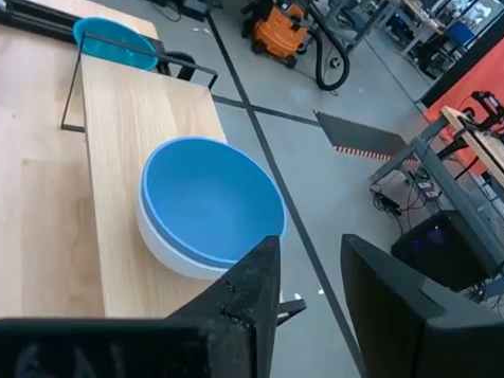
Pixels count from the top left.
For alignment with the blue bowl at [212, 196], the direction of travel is left.
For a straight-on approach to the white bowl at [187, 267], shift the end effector 9.0 centimeters left and 11.5 centimeters down.
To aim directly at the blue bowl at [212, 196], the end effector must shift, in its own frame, down.
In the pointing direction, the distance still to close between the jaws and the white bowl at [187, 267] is 16.2 centimeters.
